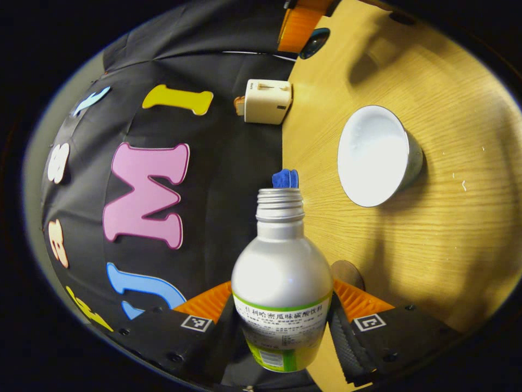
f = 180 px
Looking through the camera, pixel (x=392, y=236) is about 11.8 centimeters away.
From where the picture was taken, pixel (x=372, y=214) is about 15.1 centimeters away.
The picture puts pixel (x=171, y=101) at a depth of 49.7 centimeters.
